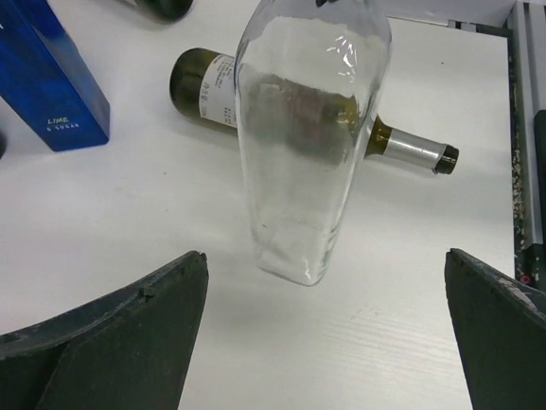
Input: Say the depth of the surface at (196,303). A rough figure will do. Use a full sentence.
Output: The distance from the camera to the surface at (196,303) is 14 cm.
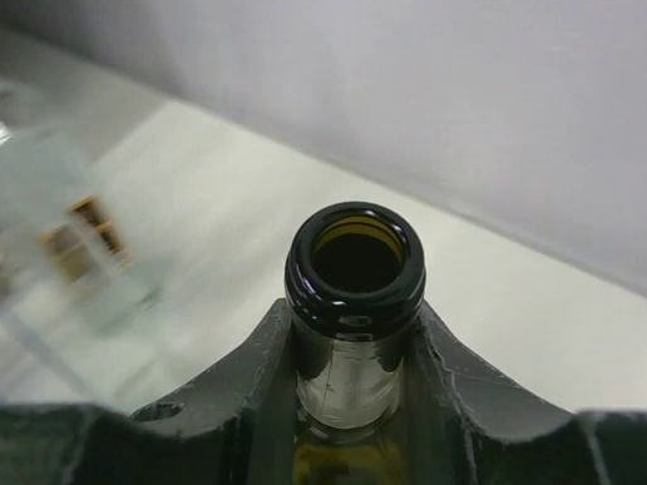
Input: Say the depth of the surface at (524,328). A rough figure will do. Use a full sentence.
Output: The distance from the camera to the surface at (524,328) is 42 cm.
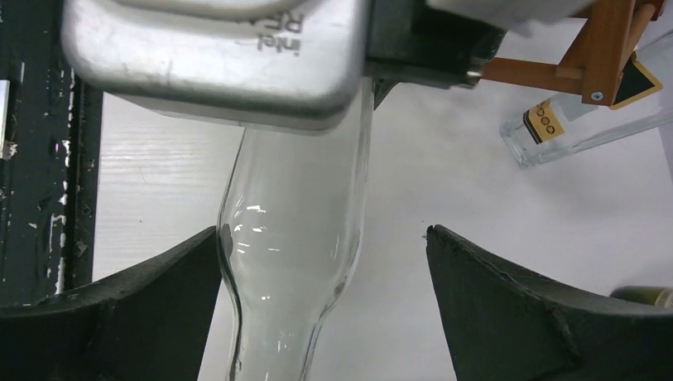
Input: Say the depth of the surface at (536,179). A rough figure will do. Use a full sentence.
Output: The distance from the camera to the surface at (536,179) is 44 cm.
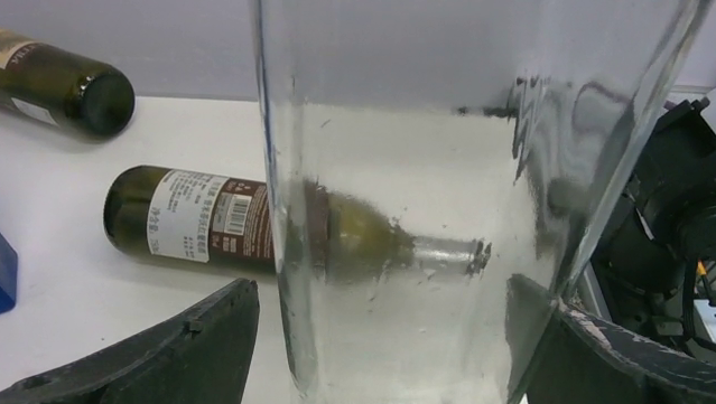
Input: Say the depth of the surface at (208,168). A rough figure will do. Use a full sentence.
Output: The distance from the camera to the surface at (208,168) is 49 cm.
